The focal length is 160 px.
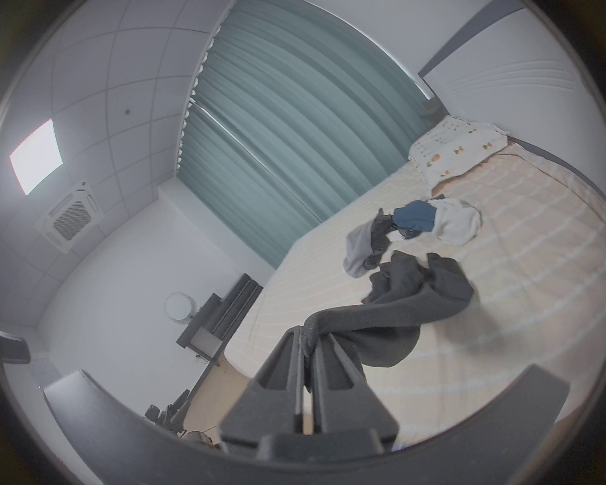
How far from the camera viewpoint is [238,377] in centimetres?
178.9

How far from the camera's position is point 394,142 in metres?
1.207

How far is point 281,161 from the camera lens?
1757 mm

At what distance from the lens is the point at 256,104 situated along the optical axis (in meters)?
1.399

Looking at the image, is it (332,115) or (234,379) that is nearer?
(332,115)

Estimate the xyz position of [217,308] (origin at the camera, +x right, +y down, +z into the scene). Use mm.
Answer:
(-1395, 1075, 2408)

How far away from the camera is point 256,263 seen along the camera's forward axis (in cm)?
313.6

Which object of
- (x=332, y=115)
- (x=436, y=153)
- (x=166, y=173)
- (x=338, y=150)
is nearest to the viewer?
(x=436, y=153)

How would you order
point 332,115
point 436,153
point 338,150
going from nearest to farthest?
point 436,153 < point 332,115 < point 338,150

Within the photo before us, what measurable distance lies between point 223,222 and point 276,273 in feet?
6.527

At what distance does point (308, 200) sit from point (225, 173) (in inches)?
52.67

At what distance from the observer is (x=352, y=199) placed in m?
1.742

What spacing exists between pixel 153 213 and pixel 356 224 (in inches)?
142.19

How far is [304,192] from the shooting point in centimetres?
191.0

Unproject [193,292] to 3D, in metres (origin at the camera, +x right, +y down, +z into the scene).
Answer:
(-1.929, 0.878, 2.492)

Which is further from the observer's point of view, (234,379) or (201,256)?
(201,256)

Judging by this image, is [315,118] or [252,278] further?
[252,278]

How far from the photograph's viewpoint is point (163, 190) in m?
2.420

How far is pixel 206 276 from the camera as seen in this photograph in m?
2.722

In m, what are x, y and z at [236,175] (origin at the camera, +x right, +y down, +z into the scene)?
(-0.938, -0.957, 2.119)

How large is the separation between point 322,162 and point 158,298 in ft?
10.543

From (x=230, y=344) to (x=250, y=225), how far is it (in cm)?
197.5

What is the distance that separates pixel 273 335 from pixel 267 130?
1.903 meters
